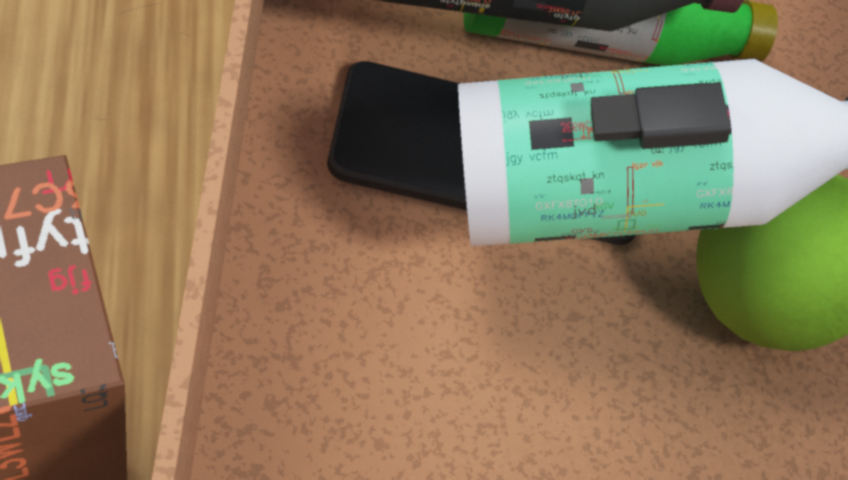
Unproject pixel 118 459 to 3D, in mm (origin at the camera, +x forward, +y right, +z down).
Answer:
(277, -76, 55)

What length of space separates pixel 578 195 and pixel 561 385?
0.09 metres

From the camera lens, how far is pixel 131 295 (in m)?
0.44

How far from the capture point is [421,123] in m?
0.51

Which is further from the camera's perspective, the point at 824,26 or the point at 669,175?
the point at 824,26

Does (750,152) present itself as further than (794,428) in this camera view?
No

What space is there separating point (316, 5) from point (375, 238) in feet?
0.45

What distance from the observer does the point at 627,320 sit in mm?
482

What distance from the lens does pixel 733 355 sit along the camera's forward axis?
48.4 cm

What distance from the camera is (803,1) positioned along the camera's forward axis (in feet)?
2.07

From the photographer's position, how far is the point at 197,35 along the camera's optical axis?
0.53 meters

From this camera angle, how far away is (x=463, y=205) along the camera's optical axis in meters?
0.49

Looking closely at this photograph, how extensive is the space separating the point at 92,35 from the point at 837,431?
37.6cm

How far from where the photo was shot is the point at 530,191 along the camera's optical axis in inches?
15.80

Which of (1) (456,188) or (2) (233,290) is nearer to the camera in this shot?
(2) (233,290)

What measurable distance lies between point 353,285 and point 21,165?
20.9cm

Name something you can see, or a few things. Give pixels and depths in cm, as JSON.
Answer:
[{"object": "bottle", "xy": [653, 35], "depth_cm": 53.9}]

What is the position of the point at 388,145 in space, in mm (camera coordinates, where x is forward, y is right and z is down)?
(497, -16, -42)
